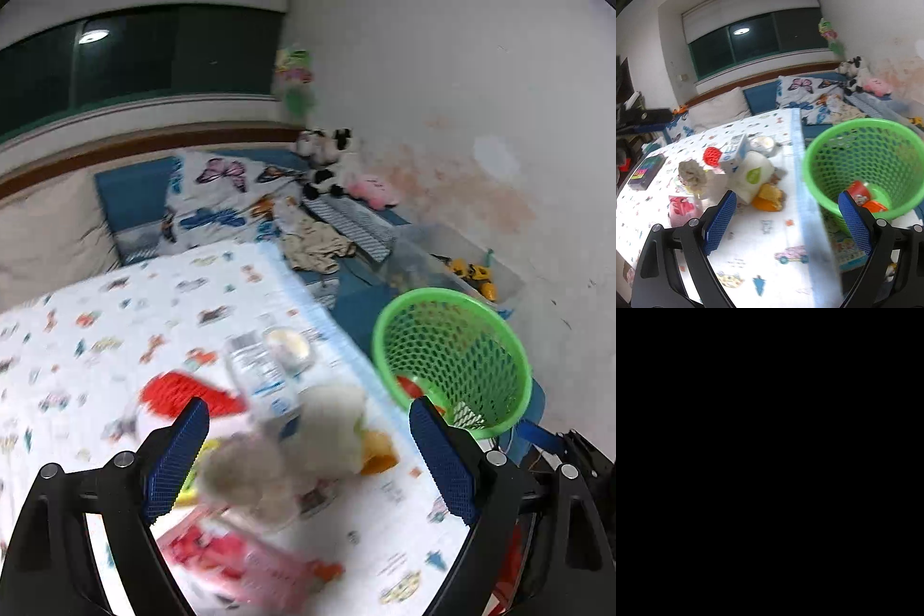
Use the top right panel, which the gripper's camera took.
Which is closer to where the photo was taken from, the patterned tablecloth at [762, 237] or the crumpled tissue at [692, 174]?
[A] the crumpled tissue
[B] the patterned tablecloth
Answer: [B]
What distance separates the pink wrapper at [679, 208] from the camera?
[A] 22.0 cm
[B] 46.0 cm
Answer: [A]
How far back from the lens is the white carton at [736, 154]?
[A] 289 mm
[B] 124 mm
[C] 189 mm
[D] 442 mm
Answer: [A]
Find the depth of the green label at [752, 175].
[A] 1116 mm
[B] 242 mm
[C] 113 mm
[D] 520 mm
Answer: [B]
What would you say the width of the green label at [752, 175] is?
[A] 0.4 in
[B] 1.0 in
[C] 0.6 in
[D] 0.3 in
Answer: [B]
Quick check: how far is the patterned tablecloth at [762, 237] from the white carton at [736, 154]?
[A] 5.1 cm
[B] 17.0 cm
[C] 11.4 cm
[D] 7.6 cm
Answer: [B]
